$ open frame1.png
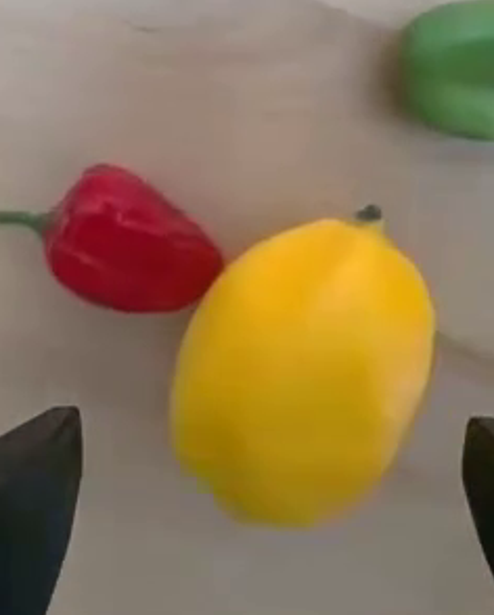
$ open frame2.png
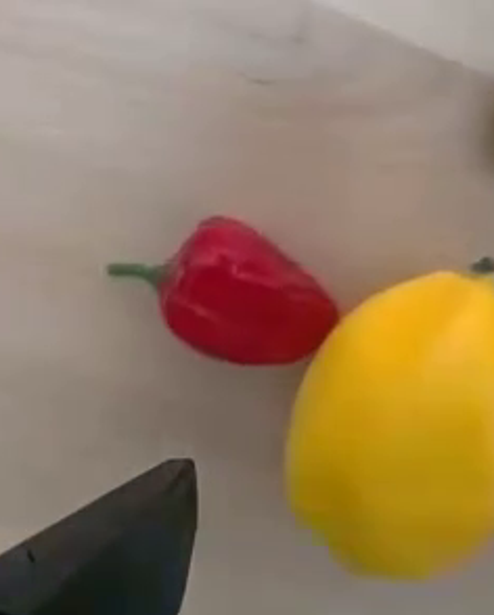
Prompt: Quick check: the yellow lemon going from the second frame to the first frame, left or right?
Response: Left

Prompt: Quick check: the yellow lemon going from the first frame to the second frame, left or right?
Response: Right

